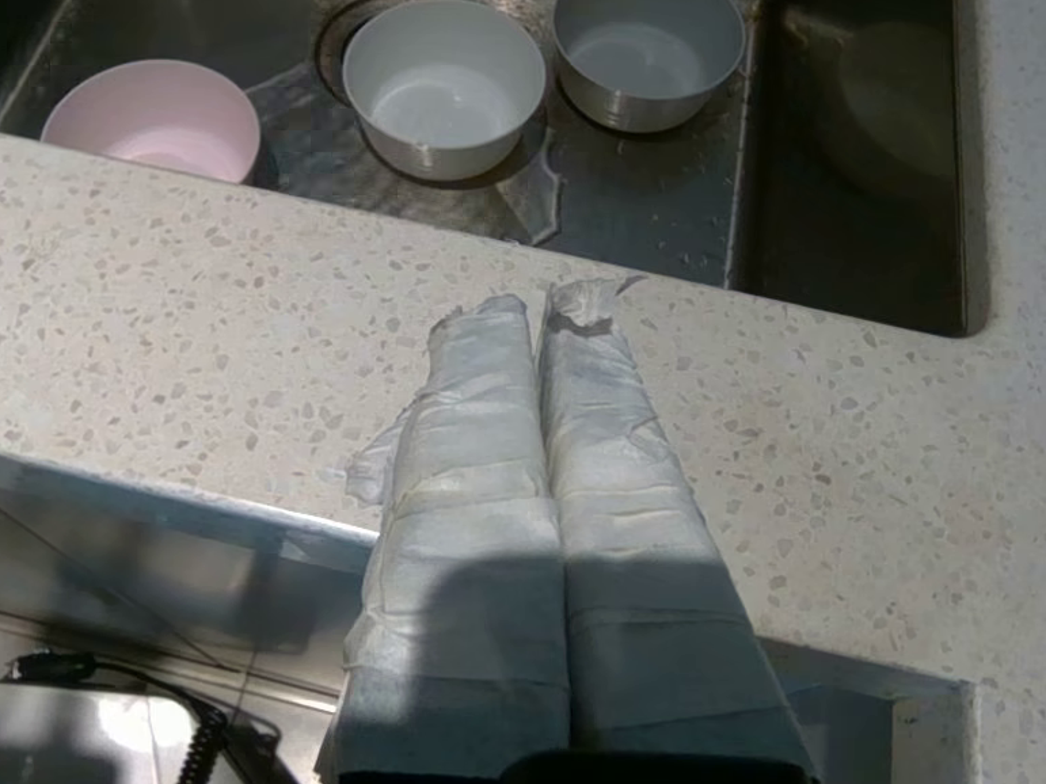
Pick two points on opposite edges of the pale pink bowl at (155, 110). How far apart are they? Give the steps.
Real size: about 11.0 cm
Edges: (68, 92), (259, 133)
Apparent size = sqrt((259 - 68)^2 + (133 - 92)^2) = 195 px
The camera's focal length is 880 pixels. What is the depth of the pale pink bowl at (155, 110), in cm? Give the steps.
Distance = focal length * real size / apparent size = 880 * 11.0 / 195 = 49.6 cm
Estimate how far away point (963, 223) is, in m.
0.28
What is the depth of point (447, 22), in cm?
55.8
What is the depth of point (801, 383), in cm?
23.9
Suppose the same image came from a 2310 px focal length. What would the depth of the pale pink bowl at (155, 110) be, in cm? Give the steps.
Distance = focal length * real size / apparent size = 2310 * 11.0 / 195 = 130.3 cm
